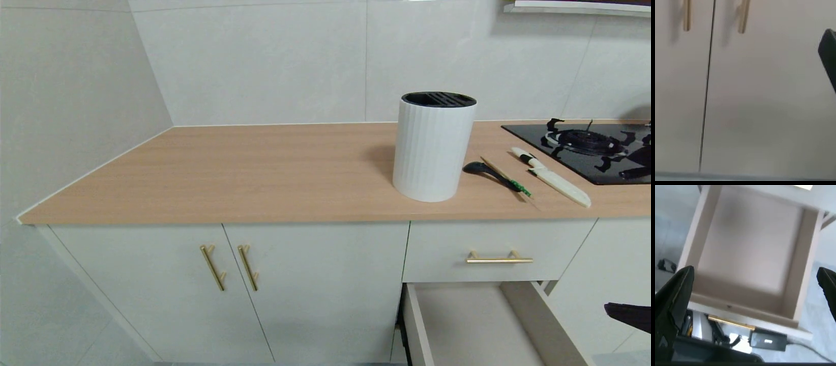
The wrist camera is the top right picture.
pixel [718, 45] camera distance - 50.5 cm.
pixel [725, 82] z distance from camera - 56.4 cm.
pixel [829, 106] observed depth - 63.2 cm.
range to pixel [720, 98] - 59.5 cm.
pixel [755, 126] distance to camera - 66.1 cm.
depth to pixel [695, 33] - 48.3 cm.
